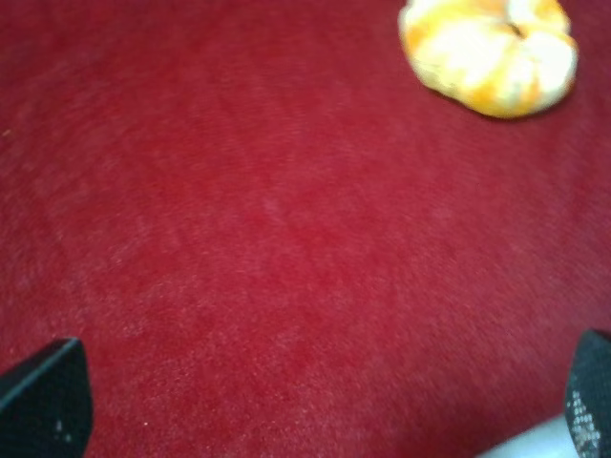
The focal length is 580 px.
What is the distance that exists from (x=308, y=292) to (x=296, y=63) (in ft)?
0.499

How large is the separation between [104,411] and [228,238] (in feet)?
0.421

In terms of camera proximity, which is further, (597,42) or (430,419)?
(597,42)

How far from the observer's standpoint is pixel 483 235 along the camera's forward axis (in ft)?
1.208

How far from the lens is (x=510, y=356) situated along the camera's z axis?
357 mm

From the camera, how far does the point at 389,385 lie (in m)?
0.355

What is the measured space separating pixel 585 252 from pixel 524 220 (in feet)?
0.137

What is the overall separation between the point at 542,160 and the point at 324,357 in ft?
0.615

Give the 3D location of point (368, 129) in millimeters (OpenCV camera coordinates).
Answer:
(41, -63, 380)

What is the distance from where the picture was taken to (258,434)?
35.1 cm

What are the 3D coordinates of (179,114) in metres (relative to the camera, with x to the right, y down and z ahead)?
(-0.083, -0.073, 0.384)

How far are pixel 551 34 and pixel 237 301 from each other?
10.33 inches

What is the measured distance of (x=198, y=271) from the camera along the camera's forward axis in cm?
36.8

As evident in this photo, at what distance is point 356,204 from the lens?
37.2cm

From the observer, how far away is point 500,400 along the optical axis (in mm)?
352

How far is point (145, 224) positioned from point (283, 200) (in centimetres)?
8.9

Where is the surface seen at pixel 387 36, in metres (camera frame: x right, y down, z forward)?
(0.055, -0.126, 0.389)

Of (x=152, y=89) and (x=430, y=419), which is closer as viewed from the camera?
(x=430, y=419)

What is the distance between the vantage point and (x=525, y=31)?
0.379 m

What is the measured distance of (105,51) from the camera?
15.43 inches
